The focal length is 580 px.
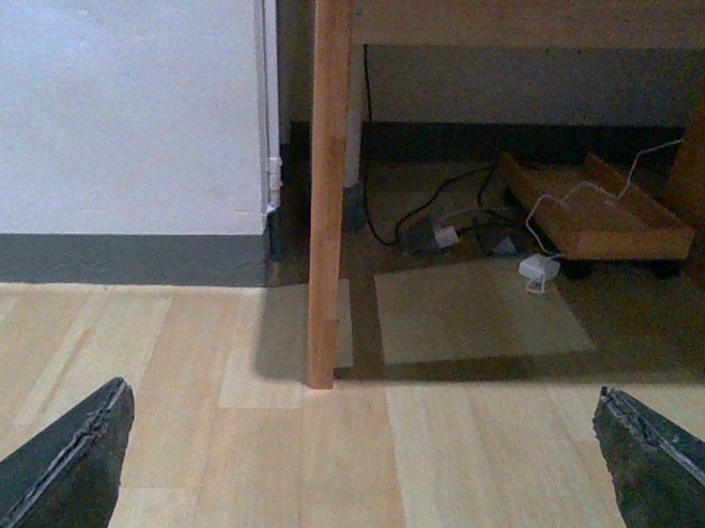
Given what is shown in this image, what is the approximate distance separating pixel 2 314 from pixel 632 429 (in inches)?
43.26

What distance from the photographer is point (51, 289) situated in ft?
3.420

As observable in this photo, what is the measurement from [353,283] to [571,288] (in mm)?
416

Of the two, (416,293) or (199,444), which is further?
(416,293)

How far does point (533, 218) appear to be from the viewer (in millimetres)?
1323

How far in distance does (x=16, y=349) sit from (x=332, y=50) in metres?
0.686

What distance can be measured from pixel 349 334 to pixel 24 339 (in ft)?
1.767

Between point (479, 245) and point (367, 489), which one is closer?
point (367, 489)

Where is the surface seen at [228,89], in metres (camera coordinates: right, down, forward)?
(-0.199, -0.279, 0.930)

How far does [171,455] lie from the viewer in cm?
73.5

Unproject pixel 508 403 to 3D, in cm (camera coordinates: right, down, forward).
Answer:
(22.7, 20.4, 86.1)

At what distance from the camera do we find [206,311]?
1012 millimetres

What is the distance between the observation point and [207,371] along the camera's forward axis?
2.897 feet

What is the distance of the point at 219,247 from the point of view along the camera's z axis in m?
1.059

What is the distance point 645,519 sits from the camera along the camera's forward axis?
3.49 inches

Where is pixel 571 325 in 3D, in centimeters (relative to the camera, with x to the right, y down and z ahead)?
(38.0, 10.9, 103.8)

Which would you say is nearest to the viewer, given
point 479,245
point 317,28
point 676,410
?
point 317,28

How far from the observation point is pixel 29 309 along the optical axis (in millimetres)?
985

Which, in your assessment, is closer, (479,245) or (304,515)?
(304,515)

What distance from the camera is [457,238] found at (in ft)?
4.208

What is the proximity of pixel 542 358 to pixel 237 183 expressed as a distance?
1.925 feet

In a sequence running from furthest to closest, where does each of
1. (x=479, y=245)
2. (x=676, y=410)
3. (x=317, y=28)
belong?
1. (x=479, y=245)
2. (x=676, y=410)
3. (x=317, y=28)

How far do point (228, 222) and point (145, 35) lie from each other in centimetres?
33.4
